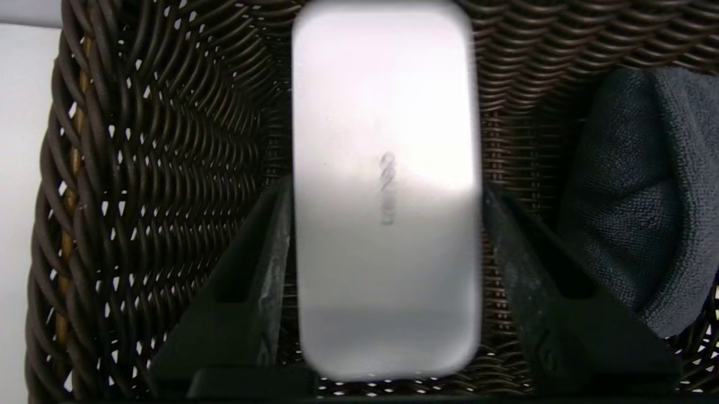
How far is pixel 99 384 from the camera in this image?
10.2 cm

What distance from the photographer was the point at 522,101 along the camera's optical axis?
196 millimetres

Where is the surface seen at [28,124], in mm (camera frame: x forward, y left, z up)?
(210, 194, 47)

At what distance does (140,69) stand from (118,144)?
2.7cm

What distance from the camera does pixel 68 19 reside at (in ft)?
0.33

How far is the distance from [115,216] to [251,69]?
9.5cm

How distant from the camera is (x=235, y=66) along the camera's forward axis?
0.16 meters

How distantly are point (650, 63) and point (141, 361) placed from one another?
235mm

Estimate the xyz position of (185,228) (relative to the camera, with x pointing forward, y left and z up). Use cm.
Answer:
(14.4, 6.9, -1.0)

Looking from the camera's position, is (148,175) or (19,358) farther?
(19,358)

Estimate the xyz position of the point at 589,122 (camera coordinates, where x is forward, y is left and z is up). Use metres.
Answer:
(0.167, -0.107, 0.038)

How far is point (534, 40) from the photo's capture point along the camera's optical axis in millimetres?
152

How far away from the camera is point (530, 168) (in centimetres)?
20.4

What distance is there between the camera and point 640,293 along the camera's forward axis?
14.7 cm

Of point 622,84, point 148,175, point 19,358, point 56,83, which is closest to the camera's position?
point 56,83

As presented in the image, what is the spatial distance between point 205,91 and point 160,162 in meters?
0.04

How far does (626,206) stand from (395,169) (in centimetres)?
11.0

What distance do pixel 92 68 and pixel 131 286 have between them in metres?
0.07

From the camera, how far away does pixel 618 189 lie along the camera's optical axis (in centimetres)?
15.3

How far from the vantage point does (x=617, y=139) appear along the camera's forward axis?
0.15 meters

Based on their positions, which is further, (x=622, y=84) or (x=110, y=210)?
(x=622, y=84)

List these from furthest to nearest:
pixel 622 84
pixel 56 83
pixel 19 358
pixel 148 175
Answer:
pixel 19 358 > pixel 622 84 > pixel 148 175 > pixel 56 83
